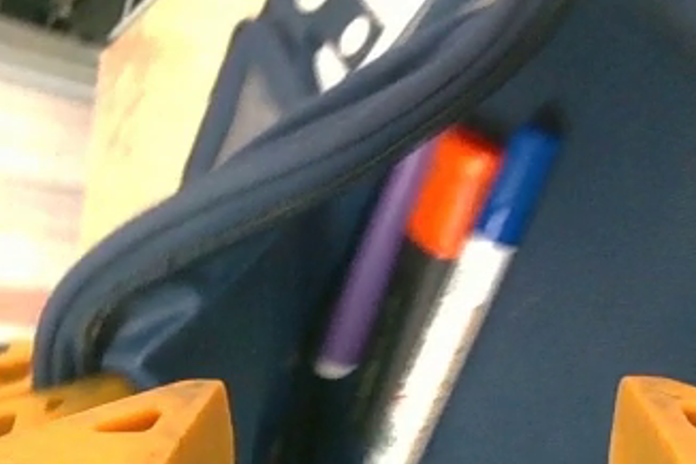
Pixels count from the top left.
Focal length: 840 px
> Is the white marker near (434, 388) located up or down from the orange-and-black highlighter near (453, 191), as seen in the picture?
down
> In which horizontal direction must the orange-and-black highlighter near (453, 191) be translated to be centred in the frame?
left
> Compared with the purple pen near (372, 251), is the white marker near (434, 388) down or up in the picture?
down
> Keeping the purple pen near (372, 251) fixed, does the gripper need to slide rightward to come in line with it?
no
